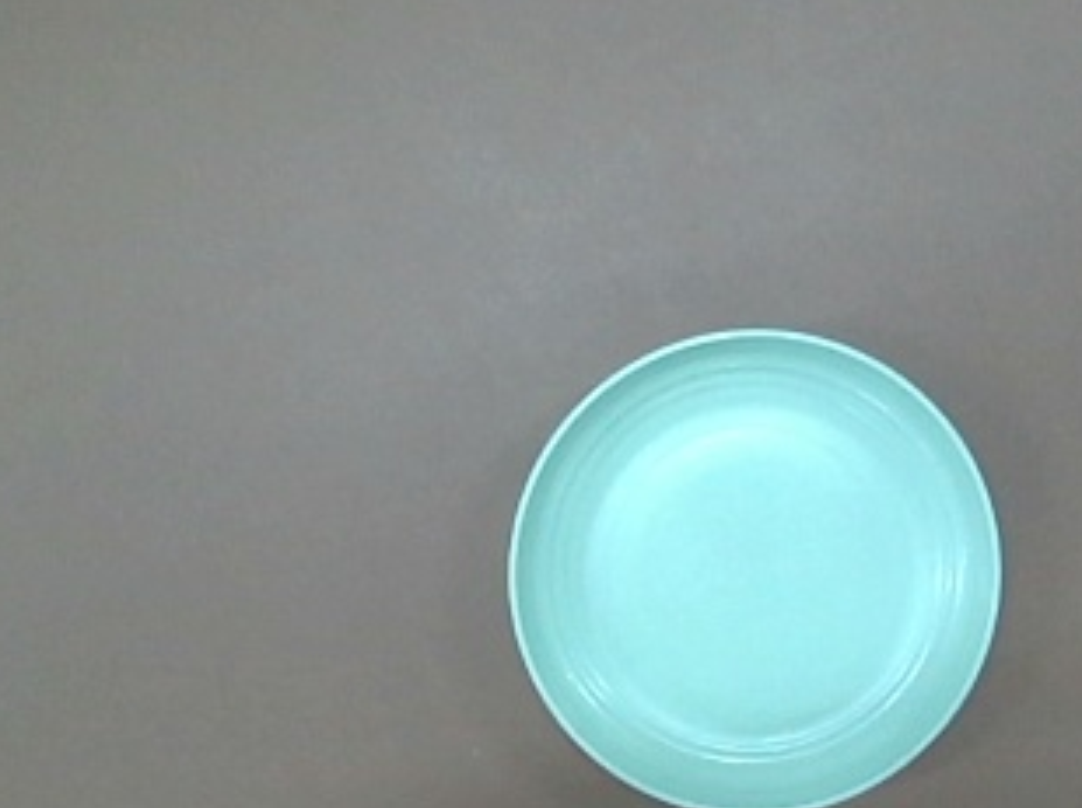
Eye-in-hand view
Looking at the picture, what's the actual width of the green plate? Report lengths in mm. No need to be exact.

About 196 millimetres, judging by the image.

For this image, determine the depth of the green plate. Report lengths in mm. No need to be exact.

The camera is 562 millimetres from the green plate.

